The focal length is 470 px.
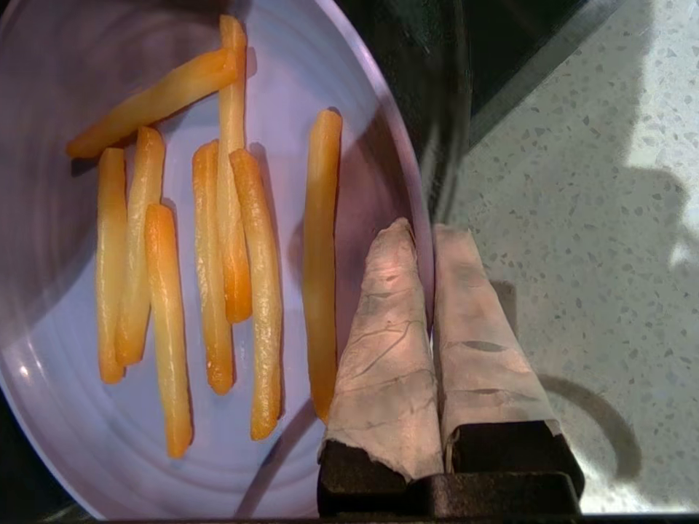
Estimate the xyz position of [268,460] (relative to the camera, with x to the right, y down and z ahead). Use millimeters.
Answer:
(-30, 75, 178)

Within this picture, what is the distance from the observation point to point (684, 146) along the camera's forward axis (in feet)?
0.570

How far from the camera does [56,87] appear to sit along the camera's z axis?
0.195 metres

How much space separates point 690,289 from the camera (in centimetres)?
17.7

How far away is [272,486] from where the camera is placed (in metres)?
0.174

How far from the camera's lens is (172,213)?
7.45 inches

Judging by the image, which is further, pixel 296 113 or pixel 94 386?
pixel 94 386

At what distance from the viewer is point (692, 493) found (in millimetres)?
183

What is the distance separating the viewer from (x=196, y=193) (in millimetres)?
176

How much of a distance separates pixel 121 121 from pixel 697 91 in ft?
0.725

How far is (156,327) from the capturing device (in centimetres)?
18.6

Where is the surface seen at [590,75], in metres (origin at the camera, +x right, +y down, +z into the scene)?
(0.097, -0.075, 0.185)

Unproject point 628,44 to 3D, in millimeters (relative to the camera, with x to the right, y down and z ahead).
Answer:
(109, -85, 178)

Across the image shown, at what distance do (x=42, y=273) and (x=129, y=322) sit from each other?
0.055 metres

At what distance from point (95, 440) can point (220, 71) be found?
0.157 metres

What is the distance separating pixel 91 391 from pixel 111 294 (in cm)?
4.6

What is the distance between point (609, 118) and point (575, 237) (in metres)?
0.050

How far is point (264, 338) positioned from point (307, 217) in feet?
0.150

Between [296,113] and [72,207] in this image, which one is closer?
[296,113]

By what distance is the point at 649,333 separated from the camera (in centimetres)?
18.5
